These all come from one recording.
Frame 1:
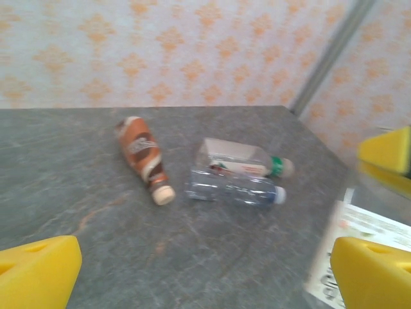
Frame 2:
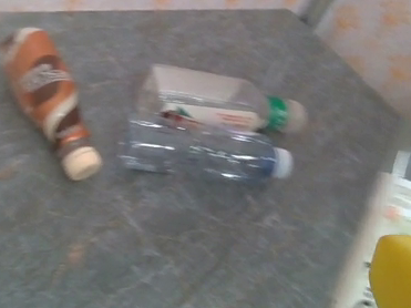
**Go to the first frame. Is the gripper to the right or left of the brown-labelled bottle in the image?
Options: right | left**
right

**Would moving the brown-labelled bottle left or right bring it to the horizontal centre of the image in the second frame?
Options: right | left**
right

